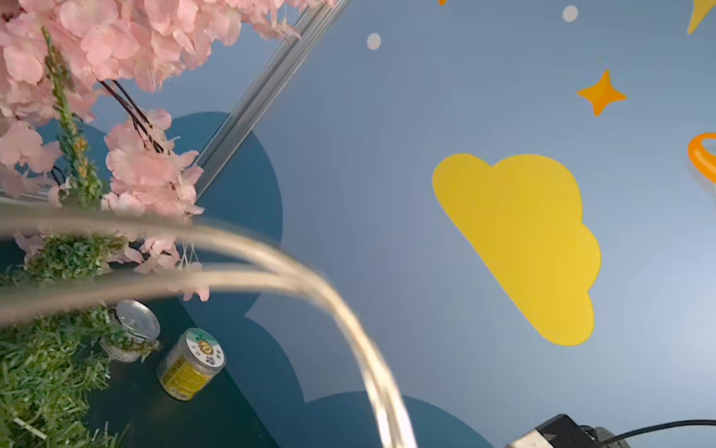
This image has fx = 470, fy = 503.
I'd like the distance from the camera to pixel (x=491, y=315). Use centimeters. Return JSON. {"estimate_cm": 78}
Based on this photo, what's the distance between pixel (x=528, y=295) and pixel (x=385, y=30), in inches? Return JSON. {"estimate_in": 19}
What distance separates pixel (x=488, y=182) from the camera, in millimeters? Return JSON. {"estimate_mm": 810}
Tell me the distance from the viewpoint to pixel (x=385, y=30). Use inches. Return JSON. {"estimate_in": 35}
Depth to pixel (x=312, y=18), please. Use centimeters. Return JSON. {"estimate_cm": 91}
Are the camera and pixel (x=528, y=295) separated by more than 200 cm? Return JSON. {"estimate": false}
